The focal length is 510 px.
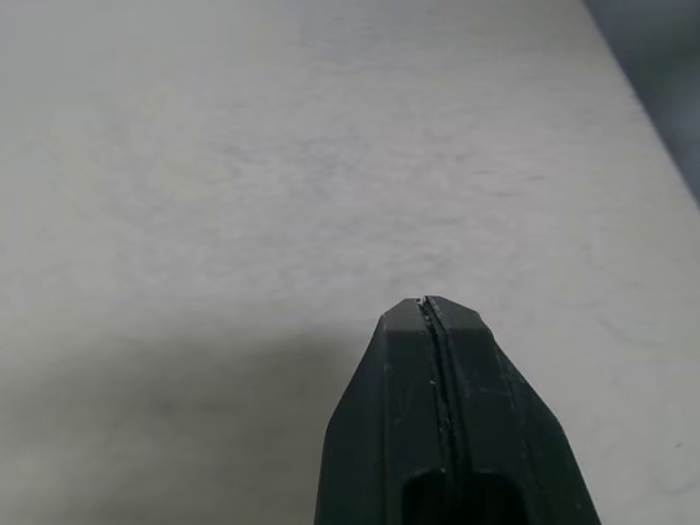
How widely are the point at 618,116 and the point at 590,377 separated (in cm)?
13.3

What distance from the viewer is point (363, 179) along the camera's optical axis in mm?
191

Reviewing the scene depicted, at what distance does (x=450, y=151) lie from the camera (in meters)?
0.200

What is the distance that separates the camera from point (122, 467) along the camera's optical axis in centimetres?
12.1

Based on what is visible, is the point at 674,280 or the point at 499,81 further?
the point at 499,81

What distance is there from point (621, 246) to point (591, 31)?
159mm

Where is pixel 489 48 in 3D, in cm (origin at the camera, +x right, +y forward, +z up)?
(7.1, 25.6, 10.8)

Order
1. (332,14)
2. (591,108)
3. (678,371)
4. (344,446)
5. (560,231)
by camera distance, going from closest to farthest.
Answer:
(344,446) < (678,371) < (560,231) < (591,108) < (332,14)

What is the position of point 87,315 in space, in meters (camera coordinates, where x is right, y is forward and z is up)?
(-0.080, 0.158, -0.016)

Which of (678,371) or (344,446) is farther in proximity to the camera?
(678,371)

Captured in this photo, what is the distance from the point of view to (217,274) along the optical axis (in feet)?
0.539

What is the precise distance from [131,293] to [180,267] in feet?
0.055

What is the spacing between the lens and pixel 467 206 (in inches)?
7.01

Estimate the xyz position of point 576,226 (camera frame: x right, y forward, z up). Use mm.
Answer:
(77, 169, 12)

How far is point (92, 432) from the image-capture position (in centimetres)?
12.9

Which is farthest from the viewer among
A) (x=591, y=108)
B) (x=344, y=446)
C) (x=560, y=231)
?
(x=591, y=108)

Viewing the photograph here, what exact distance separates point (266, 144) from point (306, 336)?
9.7cm

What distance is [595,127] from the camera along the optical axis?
0.206 metres

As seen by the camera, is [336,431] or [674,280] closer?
[336,431]

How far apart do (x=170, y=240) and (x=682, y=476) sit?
16.3 cm

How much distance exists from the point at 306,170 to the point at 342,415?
0.462ft

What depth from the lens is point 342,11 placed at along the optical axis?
0.974 ft

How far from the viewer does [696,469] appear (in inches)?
4.46
